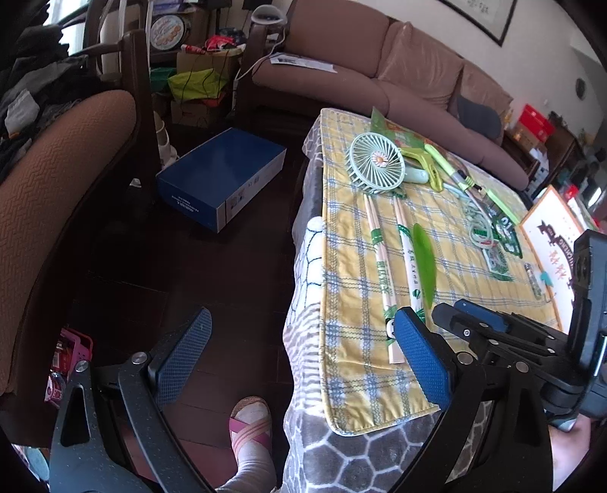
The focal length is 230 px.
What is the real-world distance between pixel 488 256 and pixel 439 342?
295 millimetres

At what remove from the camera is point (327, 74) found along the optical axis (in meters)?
0.787

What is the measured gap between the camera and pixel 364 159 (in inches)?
10.63

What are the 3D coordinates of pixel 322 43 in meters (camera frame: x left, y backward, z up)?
(-0.123, -1.032, 1.220)

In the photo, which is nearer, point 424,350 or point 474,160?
point 424,350

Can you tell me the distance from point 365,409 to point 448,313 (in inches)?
3.77

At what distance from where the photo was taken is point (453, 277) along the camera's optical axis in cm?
23.4

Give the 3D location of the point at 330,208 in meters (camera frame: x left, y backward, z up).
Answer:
(-0.030, -0.247, 0.039)

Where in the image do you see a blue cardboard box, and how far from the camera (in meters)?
(222, 178), 0.665 meters

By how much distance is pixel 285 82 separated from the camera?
0.781 meters

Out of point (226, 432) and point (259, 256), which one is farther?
point (259, 256)

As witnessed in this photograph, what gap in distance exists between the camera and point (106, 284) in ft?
1.623

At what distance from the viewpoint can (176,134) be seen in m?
0.957

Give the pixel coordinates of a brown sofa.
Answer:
[398, 65]

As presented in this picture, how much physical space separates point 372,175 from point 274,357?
467 millimetres

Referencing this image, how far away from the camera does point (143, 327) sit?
468mm

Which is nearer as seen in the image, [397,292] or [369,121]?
[397,292]

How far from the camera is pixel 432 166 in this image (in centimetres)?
34.9

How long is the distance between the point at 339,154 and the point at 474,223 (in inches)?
9.75
